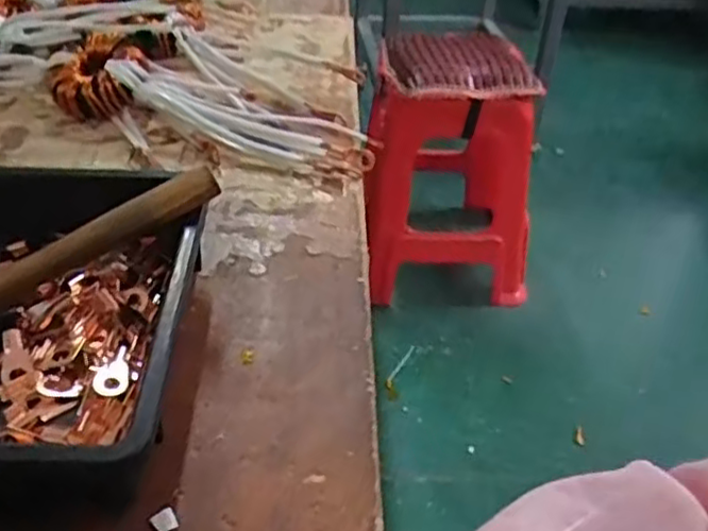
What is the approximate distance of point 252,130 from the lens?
2.247 feet

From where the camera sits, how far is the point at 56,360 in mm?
437

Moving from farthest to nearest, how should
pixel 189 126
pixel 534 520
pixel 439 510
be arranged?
pixel 439 510 → pixel 189 126 → pixel 534 520

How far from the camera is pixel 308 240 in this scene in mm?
570

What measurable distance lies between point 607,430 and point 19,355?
3.733ft

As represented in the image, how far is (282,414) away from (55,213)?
247 millimetres

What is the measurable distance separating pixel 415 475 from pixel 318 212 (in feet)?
2.390

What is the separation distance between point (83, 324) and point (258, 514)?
17.1 cm

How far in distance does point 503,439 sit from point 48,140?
920 millimetres

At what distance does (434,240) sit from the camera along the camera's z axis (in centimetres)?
137.5

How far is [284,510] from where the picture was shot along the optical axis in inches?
15.33

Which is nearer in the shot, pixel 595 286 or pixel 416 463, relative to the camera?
pixel 416 463

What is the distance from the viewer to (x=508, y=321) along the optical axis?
141.7cm

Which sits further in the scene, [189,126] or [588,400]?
[588,400]

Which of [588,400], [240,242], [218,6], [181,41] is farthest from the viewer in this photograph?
[588,400]

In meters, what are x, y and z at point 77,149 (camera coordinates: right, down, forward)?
(-0.247, -0.104, 0.646)

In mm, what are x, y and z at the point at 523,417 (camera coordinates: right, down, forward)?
(304, 274, 1300)

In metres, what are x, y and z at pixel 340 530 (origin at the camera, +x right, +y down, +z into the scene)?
(-0.007, 0.138, 0.378)

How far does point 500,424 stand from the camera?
4.221ft

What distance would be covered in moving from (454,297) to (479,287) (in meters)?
0.064

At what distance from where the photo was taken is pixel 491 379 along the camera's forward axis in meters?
1.334

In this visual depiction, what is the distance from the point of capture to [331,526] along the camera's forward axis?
38.0 cm

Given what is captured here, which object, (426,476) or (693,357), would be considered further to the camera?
(693,357)
